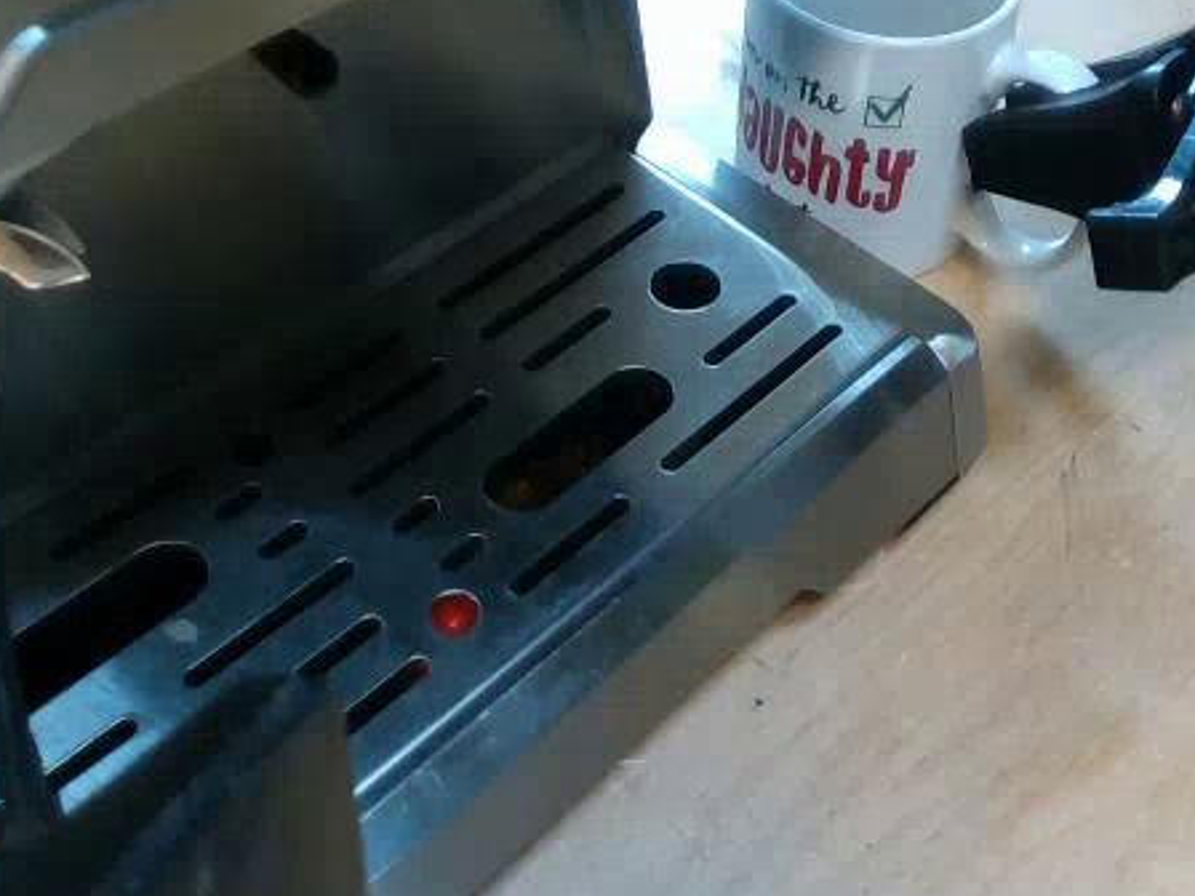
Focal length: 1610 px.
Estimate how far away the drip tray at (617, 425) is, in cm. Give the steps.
True size: about 12.5 cm
Edge pixels: (318, 336), (653, 723)
Apparent size = sqrt((653 - 318)^2 + (723 - 336)^2) = 512 px
Depth = focal length * true size / apparent size = 1610 * 12.5 / 512 = 39.3 cm
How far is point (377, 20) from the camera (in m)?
0.366
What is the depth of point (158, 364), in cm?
36.9
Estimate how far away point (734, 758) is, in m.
0.395
